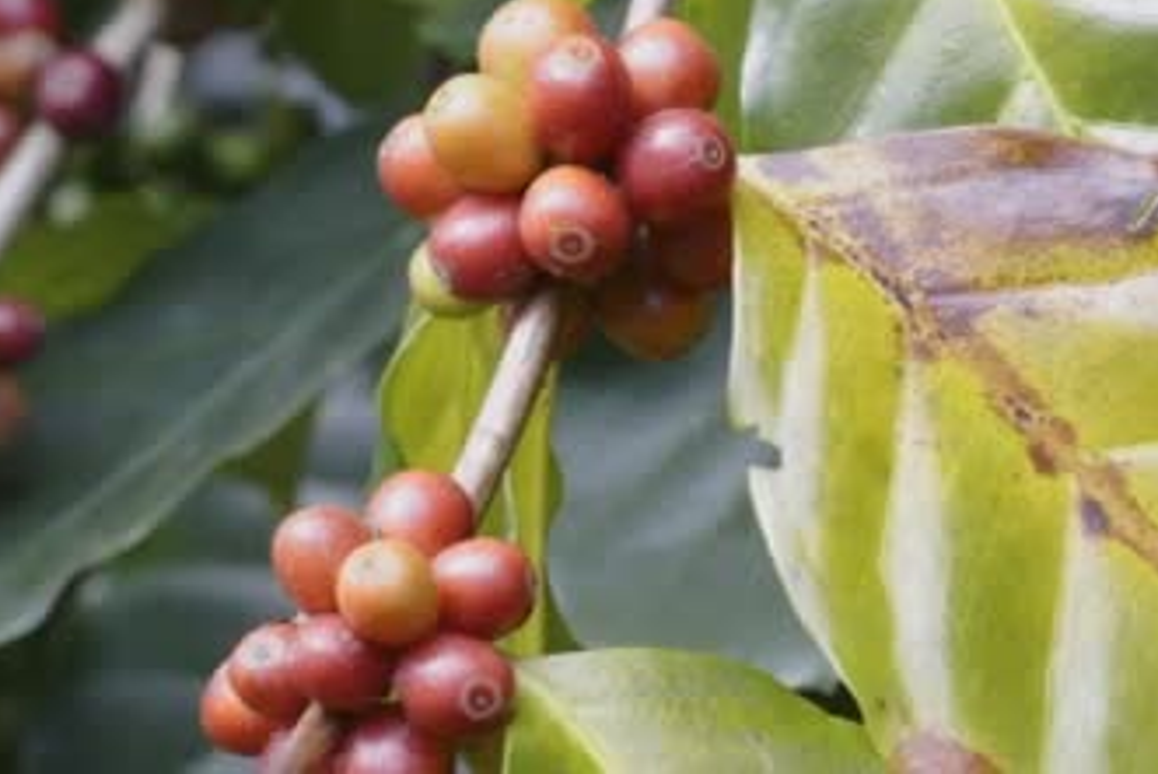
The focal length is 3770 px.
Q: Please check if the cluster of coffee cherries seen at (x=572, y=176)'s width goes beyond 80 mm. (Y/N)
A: N
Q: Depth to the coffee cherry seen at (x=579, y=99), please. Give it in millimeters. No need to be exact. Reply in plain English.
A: The distance from the camera to the coffee cherry seen at (x=579, y=99) comes out to 408 mm.
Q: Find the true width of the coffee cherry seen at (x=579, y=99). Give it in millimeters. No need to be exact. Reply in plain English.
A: The true width of the coffee cherry seen at (x=579, y=99) is 14 mm.
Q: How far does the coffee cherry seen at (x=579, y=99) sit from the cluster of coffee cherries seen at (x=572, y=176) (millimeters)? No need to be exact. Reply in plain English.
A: Going straight from the cluster of coffee cherries seen at (x=572, y=176) to the coffee cherry seen at (x=579, y=99) covers 8 mm.
